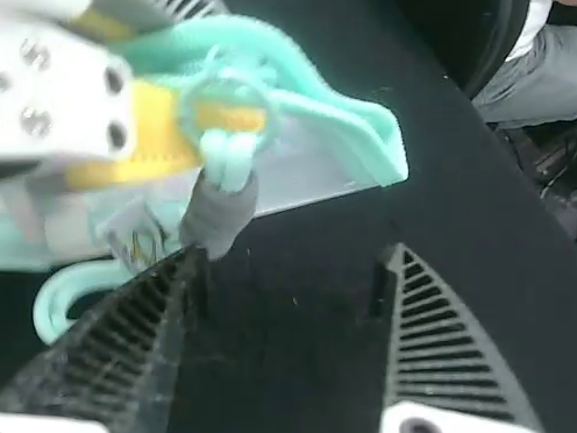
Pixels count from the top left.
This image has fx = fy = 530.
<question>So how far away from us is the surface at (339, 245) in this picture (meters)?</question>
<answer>about 0.388 m</answer>
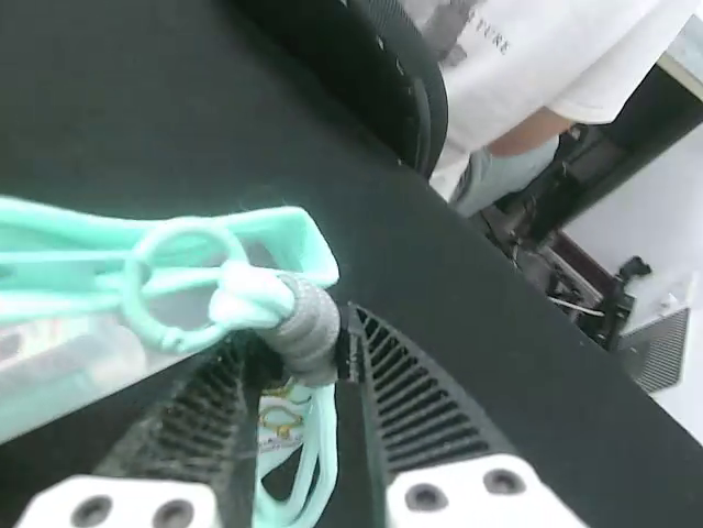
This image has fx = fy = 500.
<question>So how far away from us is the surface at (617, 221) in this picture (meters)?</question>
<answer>about 1.420 m</answer>
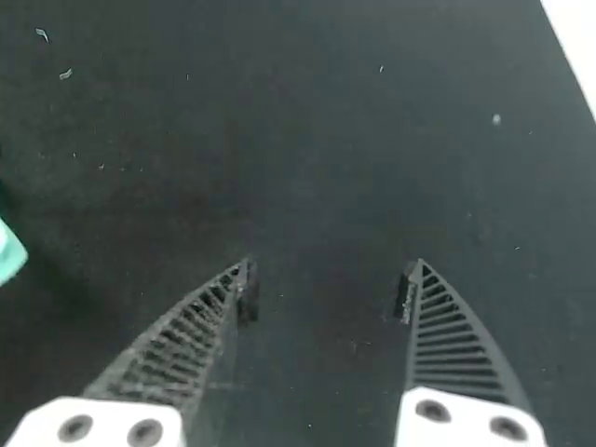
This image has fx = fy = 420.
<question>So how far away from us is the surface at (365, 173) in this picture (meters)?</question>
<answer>about 0.321 m</answer>
